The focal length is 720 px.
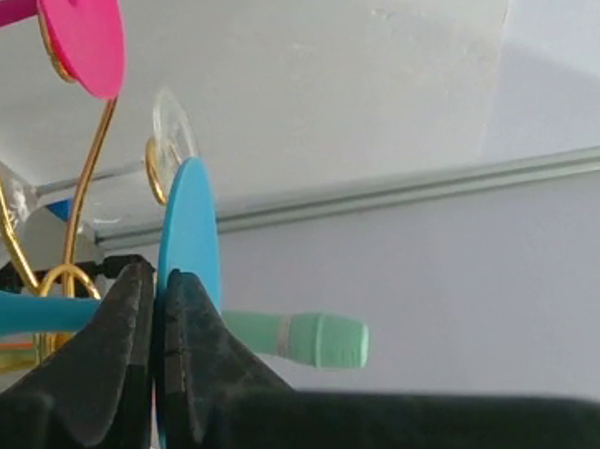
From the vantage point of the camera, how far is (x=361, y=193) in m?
1.101

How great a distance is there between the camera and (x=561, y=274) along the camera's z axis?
1048mm

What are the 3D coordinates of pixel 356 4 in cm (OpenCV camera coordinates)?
(4.9, -20.3, 66.7)

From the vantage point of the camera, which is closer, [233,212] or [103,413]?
[103,413]

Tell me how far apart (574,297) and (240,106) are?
0.534 m

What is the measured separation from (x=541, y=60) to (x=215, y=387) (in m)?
0.811

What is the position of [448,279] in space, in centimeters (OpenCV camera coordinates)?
(20.3, 7.6, 106.8)

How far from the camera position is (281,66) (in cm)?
74.5

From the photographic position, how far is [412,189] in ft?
3.605

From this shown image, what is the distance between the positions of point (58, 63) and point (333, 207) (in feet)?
2.959

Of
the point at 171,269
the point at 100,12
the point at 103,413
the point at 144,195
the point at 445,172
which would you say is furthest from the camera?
the point at 445,172

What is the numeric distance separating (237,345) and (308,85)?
71.0 cm

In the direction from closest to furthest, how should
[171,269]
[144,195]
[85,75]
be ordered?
[171,269]
[85,75]
[144,195]

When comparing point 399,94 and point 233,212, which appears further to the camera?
point 233,212

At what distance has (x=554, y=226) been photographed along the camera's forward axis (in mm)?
1072

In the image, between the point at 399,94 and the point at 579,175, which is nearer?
the point at 399,94

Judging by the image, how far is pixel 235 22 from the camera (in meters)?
0.657

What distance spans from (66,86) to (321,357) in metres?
0.377

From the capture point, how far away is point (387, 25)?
0.707 meters

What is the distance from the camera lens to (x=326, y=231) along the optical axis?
1113 mm

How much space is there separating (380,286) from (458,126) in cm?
26.4

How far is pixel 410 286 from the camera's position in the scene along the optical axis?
107.1cm

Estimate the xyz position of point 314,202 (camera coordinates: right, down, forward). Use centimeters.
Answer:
(1.8, -3.5, 110.6)
